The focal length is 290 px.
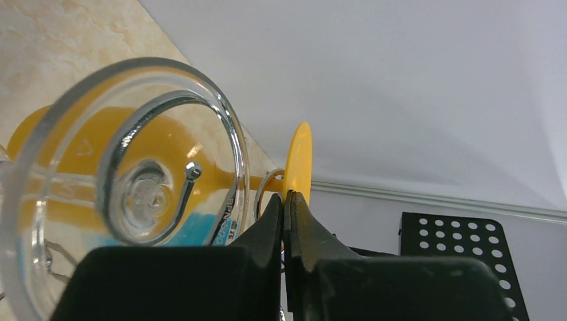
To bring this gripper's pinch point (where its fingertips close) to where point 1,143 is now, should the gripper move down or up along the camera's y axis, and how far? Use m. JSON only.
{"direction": "up", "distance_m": 0.038}

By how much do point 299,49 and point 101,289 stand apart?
49.6 centimetres

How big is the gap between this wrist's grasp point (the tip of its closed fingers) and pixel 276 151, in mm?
778

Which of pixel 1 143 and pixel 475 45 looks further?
pixel 475 45

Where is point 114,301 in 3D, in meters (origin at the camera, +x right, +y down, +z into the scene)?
(-0.018, 0.015, 0.030)

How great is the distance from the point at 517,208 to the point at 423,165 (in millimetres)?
391

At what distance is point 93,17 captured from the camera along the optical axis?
388 millimetres

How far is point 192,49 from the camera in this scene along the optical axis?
0.537m

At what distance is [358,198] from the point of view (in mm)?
1077

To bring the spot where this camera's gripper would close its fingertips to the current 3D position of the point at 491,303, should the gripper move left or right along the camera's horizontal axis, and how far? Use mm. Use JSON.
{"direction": "right", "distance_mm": 22}

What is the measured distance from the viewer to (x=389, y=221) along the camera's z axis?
1.011 meters

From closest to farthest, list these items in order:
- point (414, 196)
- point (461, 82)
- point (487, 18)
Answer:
point (487, 18)
point (461, 82)
point (414, 196)

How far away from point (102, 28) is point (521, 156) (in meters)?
0.841

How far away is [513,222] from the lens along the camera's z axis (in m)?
0.900

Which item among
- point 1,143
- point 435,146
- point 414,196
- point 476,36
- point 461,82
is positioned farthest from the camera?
point 414,196

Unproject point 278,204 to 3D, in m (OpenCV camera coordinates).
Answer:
(-0.004, 0.019, 0.123)

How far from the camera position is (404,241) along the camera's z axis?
83.0cm

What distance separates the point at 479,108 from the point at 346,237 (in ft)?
2.105

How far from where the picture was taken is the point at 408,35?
0.411m

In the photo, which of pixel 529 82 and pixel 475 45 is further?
pixel 529 82

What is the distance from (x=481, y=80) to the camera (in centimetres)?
45.9

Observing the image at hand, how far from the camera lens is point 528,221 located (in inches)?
35.09

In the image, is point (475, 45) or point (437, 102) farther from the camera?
point (437, 102)

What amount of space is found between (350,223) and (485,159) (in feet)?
1.615

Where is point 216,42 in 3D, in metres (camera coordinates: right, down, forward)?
(-0.127, -0.208, 0.507)

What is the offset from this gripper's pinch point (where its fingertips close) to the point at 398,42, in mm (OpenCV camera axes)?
(163, -195, 277)

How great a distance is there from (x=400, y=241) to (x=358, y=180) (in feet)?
0.845
